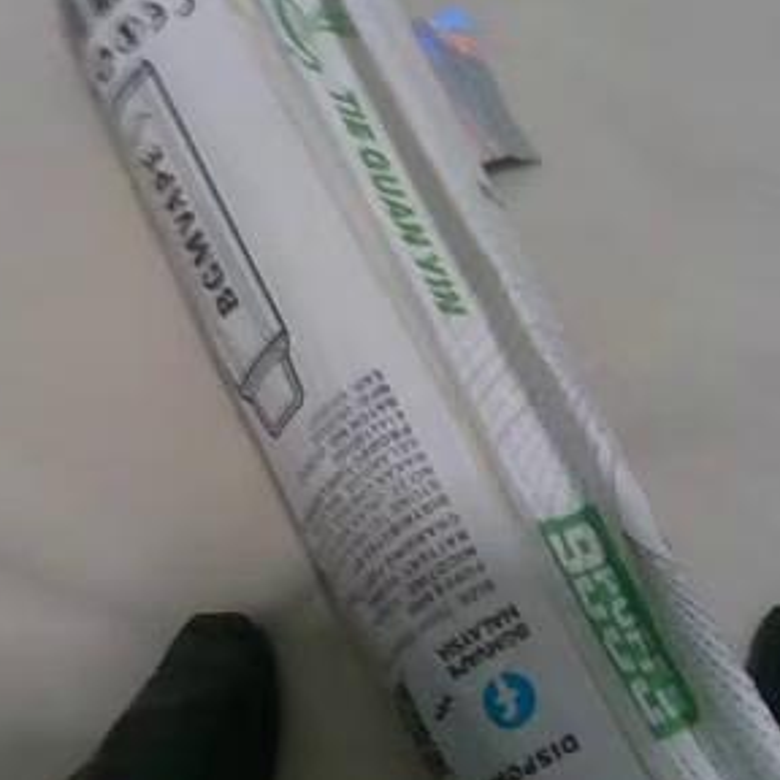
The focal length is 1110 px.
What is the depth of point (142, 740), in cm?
7.9
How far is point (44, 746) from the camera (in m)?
0.100
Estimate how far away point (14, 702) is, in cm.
10.0
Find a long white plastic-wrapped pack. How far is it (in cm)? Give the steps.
Location: (391, 426)
Edges: (290, 512), (566, 363)
Size in pixels = sqrt((566 - 290)**2 + (512 - 363)**2) = 314 px
Physical size ~ 2.8 cm
Distance from the camera = focal length * physical size / size in pixels = 1110 * 2.8 / 314 = 9.9 cm
